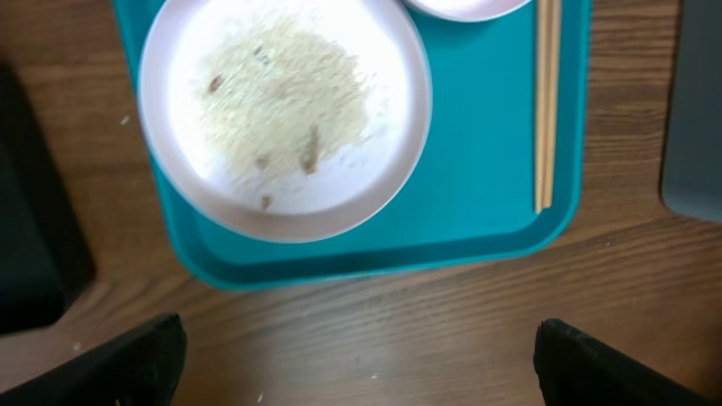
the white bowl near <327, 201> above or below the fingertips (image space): above
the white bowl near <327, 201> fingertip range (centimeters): 18.3
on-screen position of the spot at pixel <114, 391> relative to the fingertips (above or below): below
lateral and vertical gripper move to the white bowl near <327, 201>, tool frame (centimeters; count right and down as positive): [-2.5, 4.6]
